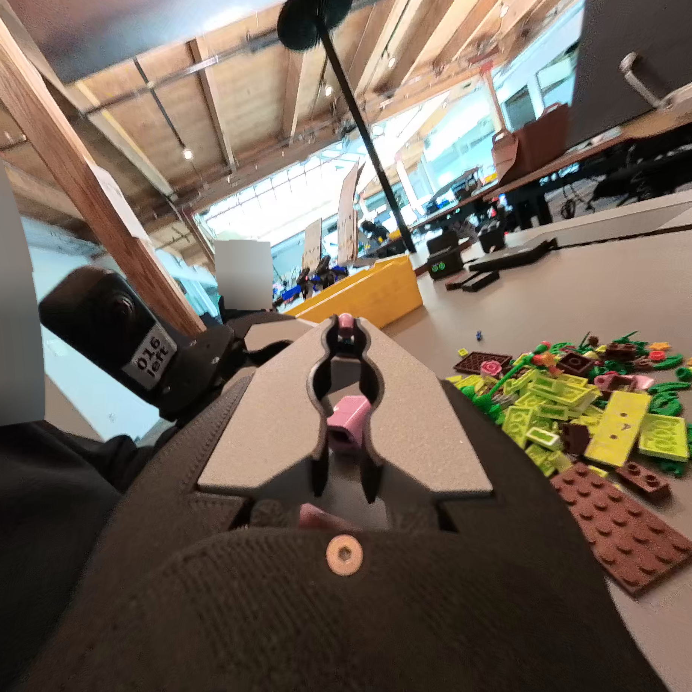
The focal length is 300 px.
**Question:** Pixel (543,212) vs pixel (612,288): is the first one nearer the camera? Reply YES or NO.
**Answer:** NO.

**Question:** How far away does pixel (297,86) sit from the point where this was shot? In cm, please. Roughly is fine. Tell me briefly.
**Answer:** About 434 cm from the camera.

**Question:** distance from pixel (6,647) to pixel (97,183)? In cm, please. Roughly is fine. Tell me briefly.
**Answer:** Around 211 cm.

